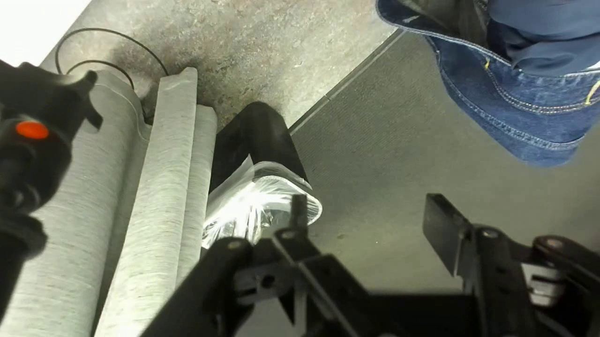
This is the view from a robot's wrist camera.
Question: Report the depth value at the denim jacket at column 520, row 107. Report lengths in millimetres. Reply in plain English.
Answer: From the viewpoint of this photo, the denim jacket at column 520, row 107 is 360 millimetres away.

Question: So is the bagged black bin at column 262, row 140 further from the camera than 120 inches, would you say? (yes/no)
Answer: No.

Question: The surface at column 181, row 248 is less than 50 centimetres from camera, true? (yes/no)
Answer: No.

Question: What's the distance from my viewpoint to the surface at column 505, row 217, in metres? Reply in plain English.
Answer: The camera sees the surface at column 505, row 217 at a depth of 2.272 metres.

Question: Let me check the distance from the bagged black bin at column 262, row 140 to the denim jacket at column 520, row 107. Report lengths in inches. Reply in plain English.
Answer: The denim jacket at column 520, row 107 lies at a distance from the bagged black bin at column 262, row 140 of about 36.2 inches.

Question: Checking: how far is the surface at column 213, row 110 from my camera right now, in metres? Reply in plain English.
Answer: The depth of the surface at column 213, row 110 is 1.331 metres.

